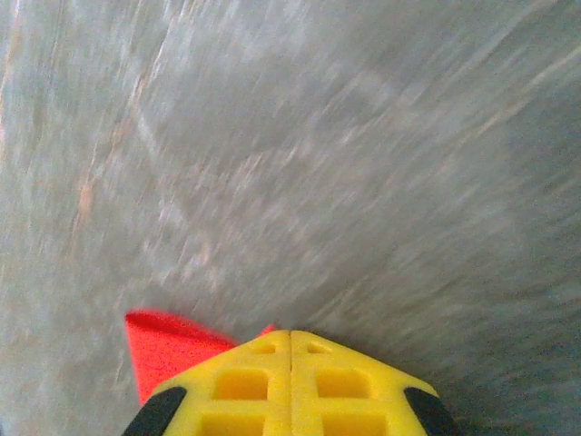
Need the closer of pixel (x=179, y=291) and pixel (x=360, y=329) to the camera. Pixel (x=360, y=329)
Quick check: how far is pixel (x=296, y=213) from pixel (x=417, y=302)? 1.4 in
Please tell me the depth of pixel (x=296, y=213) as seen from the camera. 3.5 in
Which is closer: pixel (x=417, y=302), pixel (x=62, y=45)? Pixel (x=417, y=302)
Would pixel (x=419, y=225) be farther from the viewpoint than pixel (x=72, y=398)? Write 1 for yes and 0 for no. 0
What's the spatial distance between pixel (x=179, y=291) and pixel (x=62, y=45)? 4.7 in
